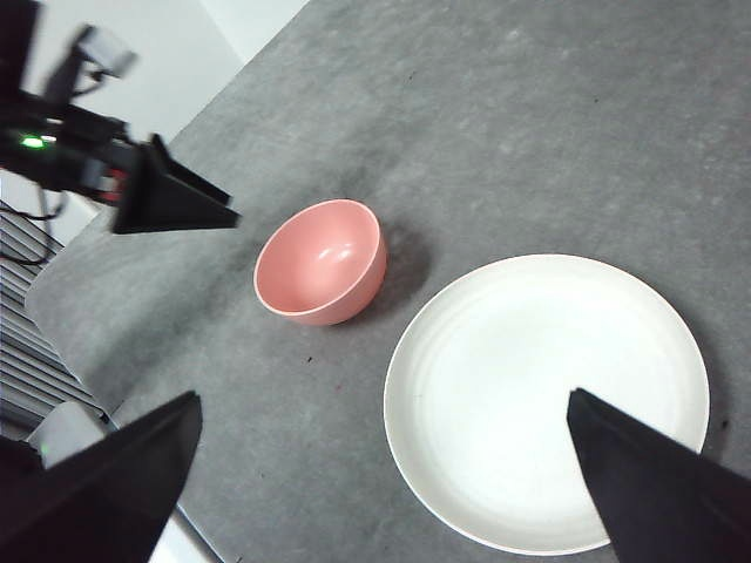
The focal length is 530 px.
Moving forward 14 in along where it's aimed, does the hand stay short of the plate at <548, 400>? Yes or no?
No
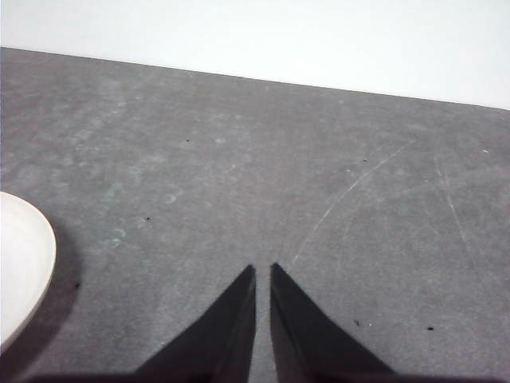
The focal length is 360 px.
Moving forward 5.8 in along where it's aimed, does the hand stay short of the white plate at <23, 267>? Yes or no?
No
